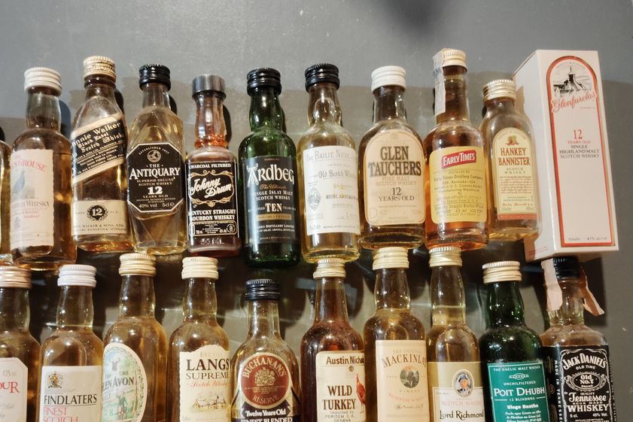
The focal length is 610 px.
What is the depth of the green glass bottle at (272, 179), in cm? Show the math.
Endpoints: (263, 67), (272, 266)
Physical size: about 11.8 cm
Size in the image = sqrt((272 - 263)^2 + (266 - 67)^2) = 199 px
Distance from the camera = focal length * physical size / size in the image = 610 * 11.8 / 199 = 36.2 cm
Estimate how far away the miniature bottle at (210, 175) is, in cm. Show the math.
Endpoints: (205, 74), (214, 255)
Physical size: about 10.8 cm
Size in the image = sqrt((214 - 205)^2 + (255 - 74)^2) = 181 px
Distance from the camera = focal length * physical size / size in the image = 610 * 10.8 / 181 = 36.4 cm
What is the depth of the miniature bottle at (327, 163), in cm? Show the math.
Endpoints: (324, 63), (331, 258)
Physical size: about 11.6 cm
Size in the image = sqrt((331 - 324)^2 + (258 - 63)^2) = 195 px
Distance from the camera = focal length * physical size / size in the image = 610 * 11.6 / 195 = 36.3 cm
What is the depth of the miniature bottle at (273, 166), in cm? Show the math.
Endpoints: (263, 67), (273, 266)
Physical size: about 11.9 cm
Size in the image = sqrt((273 - 263)^2 + (266 - 67)^2) = 199 px
Distance from the camera = focal length * physical size / size in the image = 610 * 11.9 / 199 = 36.5 cm
